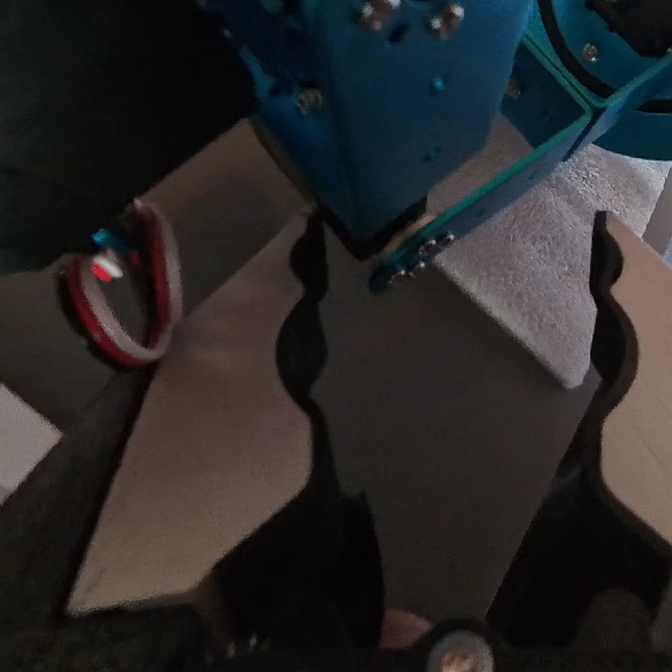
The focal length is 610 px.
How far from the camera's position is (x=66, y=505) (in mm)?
80

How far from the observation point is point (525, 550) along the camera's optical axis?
165mm

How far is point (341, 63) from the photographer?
0.198ft

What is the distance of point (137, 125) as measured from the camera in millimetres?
71

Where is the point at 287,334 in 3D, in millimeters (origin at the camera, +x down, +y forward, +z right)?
(-1, 99, -6)

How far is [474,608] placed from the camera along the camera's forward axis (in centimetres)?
15.2

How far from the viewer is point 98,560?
0.241ft

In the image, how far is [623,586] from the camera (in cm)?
7.2

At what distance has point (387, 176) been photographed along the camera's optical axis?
0.086 metres

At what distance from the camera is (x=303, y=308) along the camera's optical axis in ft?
0.340
